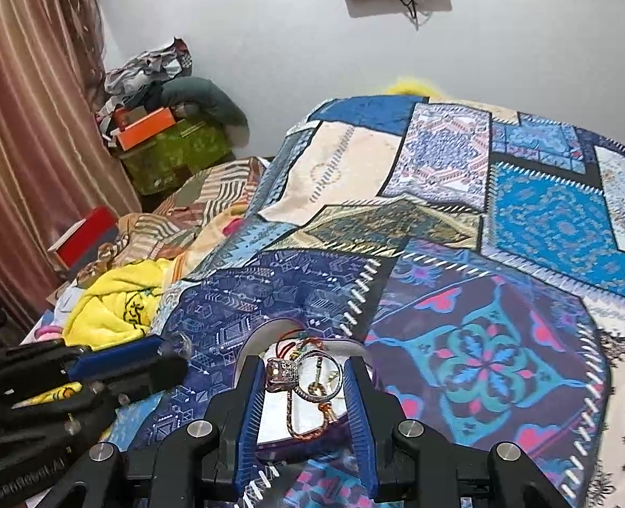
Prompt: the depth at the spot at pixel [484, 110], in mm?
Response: I'd say 589 mm.

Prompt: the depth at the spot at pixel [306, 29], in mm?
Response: I'd say 1202 mm.

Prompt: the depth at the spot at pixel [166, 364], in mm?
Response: I'd say 136 mm.

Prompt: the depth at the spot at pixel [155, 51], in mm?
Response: I'd say 1306 mm.

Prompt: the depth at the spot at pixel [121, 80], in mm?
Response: I'd say 1328 mm.

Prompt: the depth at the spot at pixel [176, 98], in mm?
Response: I'd say 1359 mm.

